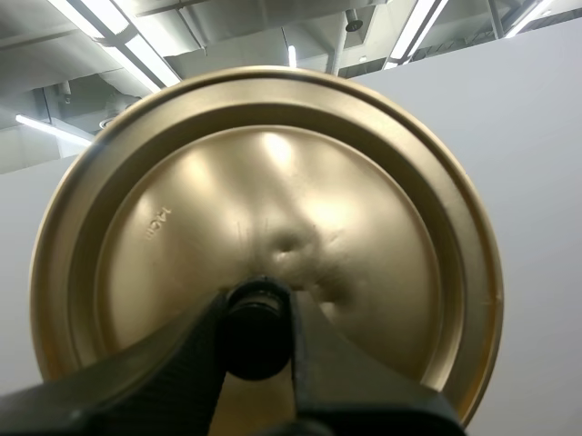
Q: What is the distance between the surface at (141,68) and the surface at (268,320), measured point to point in feet? Round it. Leave out the unit.
A: 8
Q: The surface at (141,68) vs the surface at (480,133), which is nearer the lens?
A: surface at (480,133)
Q: How much larger is the depth of the surface at (389,18) than that of the surface at (268,320) in feet? Round it. Leave out the unit.
A: 9
Q: What's the distance to the surface at (200,24) from the camera position in feet? Round it. Leave out the unit.
A: 7
Q: Would the surface at (163,68) be farther from the viewpoint than the surface at (132,53)? True or false?
A: true
